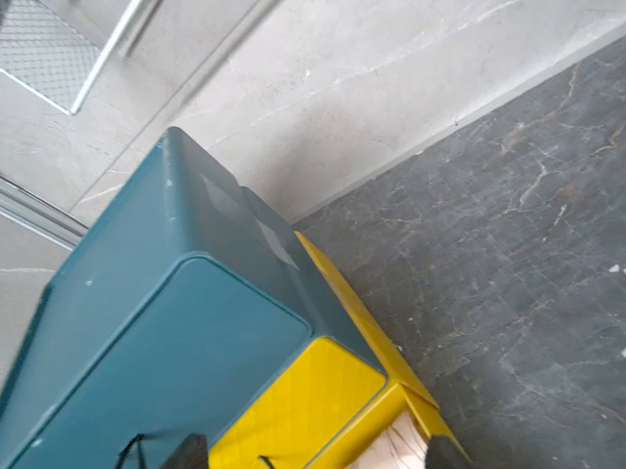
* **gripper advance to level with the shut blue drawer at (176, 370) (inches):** 2.0
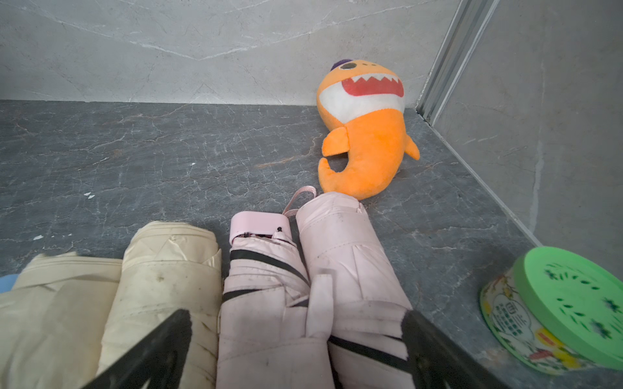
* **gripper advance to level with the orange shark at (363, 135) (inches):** 7.6
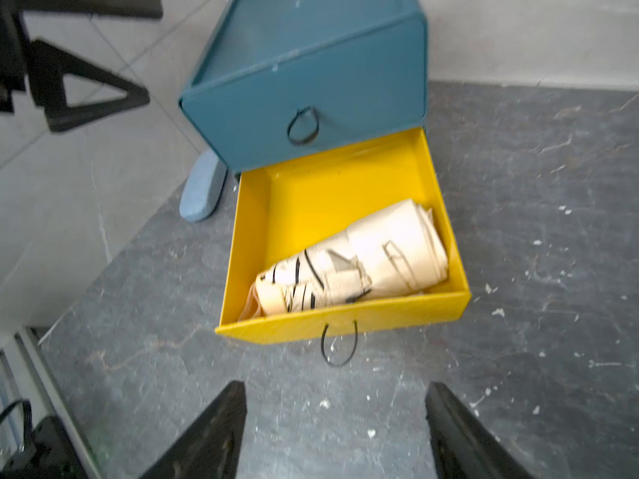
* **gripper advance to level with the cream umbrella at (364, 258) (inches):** 4.7
